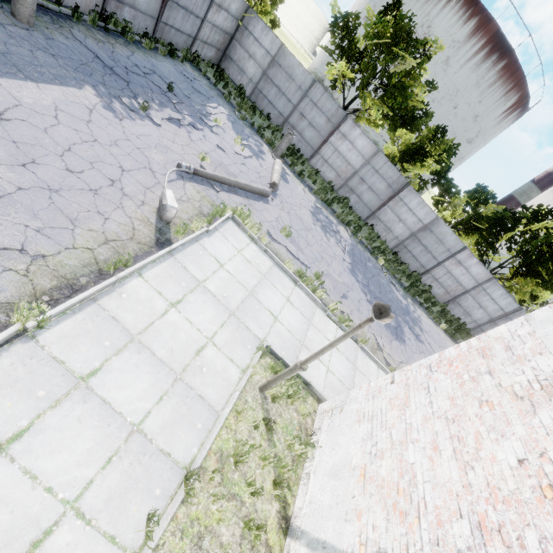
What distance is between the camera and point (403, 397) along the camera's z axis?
4.79m

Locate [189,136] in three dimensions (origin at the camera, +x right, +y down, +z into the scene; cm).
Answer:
(-321, -520, 1023)

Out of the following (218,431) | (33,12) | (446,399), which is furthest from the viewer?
(33,12)

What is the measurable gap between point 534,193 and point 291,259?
81.1 metres

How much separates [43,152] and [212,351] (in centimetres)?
535

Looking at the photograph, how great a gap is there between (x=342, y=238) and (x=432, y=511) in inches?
496

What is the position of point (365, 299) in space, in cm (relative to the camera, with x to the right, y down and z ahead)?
(391, 100, 1210)

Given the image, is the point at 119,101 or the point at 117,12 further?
the point at 117,12

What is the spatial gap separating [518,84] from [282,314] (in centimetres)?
8866

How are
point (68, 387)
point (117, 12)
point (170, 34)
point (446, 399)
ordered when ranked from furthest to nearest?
point (170, 34), point (117, 12), point (446, 399), point (68, 387)

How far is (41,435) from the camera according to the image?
3328 mm

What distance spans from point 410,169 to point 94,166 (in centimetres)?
2069

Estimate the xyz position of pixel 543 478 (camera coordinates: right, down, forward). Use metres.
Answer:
(2.61, 1.98, 2.71)

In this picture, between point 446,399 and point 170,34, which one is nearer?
point 446,399

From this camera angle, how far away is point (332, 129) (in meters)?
17.9

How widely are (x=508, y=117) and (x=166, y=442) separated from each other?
98.8 metres

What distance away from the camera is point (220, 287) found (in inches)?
266

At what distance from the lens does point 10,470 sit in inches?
119

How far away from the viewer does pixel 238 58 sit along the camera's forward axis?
59.0 feet

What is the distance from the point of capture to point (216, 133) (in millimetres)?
11914

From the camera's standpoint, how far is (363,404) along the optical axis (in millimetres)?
5438

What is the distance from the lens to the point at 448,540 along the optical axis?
2895 mm

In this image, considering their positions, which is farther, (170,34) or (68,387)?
(170,34)
